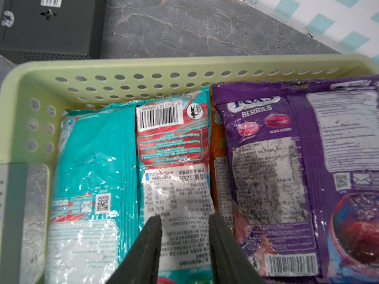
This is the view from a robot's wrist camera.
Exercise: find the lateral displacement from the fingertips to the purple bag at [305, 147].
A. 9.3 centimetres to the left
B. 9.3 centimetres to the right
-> B
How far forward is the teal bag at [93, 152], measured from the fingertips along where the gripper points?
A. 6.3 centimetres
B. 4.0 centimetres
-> B
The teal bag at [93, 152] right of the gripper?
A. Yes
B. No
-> B
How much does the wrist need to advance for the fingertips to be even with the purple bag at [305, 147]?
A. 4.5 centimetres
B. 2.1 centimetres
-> A
